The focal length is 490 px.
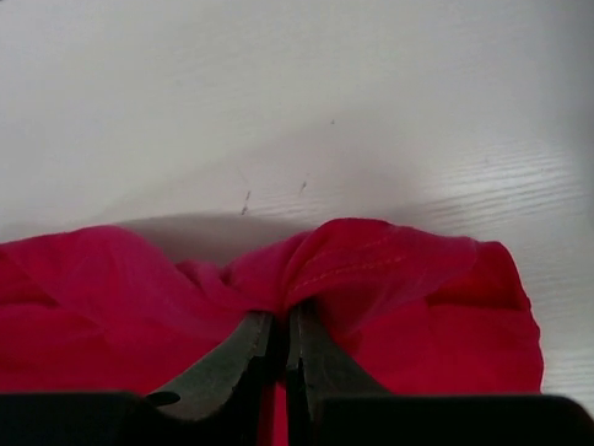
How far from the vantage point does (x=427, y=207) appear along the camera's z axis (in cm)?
31.3

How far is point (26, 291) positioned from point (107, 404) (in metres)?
0.369

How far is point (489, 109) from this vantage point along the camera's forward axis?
0.303 m

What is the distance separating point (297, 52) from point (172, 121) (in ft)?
0.330

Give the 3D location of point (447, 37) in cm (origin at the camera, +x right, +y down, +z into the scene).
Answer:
(9.5, -11.7, 30.8)

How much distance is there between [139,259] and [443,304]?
0.189 meters

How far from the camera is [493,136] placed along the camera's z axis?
0.303m

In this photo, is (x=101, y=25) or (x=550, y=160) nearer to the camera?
(x=550, y=160)

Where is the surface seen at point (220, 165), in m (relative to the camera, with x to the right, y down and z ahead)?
(-0.054, -0.040, 0.342)

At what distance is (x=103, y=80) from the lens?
36.0 cm

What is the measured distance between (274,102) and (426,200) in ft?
0.398

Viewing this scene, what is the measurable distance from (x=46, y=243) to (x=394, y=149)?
251 mm

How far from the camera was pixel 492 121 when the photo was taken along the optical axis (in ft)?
0.994

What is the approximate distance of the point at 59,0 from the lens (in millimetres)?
366

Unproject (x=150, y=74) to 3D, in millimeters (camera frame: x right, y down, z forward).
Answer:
(-105, -106, 352)

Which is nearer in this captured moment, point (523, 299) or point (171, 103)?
point (523, 299)

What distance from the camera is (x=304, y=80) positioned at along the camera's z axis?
32.8 centimetres

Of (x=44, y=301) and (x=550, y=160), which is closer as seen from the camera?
(x=550, y=160)

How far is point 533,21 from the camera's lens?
11.67 inches

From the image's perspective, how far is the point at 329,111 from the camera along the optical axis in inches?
12.79

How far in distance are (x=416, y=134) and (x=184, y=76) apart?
16.6 cm
